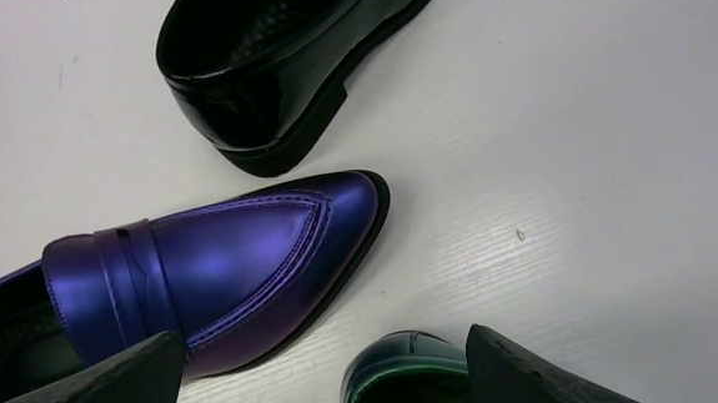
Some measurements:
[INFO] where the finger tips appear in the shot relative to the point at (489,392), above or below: above
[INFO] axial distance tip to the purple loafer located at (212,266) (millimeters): 98
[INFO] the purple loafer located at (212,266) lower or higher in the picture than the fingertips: higher
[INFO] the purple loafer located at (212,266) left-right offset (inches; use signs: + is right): -2.5
